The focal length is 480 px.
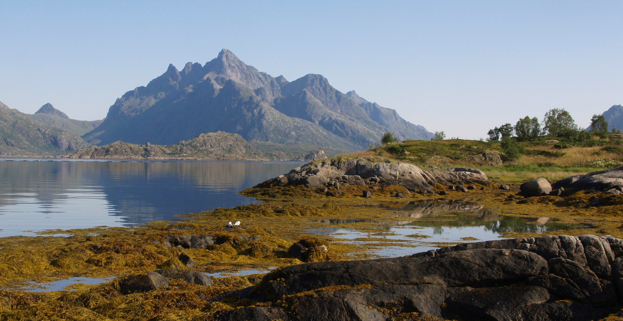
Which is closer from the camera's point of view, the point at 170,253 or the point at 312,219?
the point at 170,253

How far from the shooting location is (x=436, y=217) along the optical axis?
33574mm

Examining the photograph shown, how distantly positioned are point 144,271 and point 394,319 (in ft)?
30.4

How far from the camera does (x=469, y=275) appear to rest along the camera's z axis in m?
11.2

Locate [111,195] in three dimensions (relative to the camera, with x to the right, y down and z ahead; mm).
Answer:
(-20840, 3645, 48713)

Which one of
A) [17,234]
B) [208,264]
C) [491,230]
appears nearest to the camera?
[208,264]

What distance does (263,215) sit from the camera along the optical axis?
106 ft

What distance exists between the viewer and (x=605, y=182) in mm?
41543

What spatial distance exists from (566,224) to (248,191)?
33212 millimetres

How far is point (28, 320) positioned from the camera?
31.5 ft

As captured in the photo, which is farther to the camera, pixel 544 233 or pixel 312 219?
pixel 312 219

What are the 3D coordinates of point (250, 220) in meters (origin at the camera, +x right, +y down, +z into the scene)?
(-3.83, 3.77, 29.76)

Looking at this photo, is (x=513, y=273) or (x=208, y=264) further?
(x=208, y=264)

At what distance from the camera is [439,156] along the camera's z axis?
75.9 meters

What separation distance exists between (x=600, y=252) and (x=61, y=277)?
49.2ft

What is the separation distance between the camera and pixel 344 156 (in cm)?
6405

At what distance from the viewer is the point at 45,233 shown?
23.1 m

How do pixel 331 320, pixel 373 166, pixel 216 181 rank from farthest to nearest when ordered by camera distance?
pixel 216 181
pixel 373 166
pixel 331 320

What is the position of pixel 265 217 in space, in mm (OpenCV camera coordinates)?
(-3036, 3785, 31439)

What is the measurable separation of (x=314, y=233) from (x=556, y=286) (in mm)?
15218

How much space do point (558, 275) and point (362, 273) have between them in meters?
4.38

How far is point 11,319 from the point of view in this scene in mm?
9603

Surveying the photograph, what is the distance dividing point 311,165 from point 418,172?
12840 millimetres
